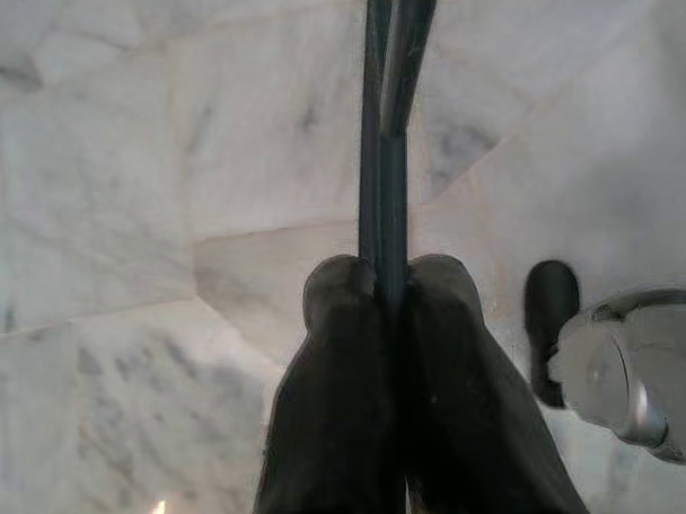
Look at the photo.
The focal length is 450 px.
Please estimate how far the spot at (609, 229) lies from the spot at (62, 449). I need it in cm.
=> Approximately 89.4 centimetres.
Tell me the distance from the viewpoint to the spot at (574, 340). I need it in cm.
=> Estimated at 35.6 centimetres.
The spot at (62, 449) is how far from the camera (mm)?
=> Roughly 733 millimetres from the viewpoint.
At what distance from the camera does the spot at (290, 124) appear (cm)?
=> Estimated at 66.2 centimetres.
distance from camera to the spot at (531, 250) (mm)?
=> Its depth is about 599 millimetres.
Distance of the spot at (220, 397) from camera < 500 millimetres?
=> no
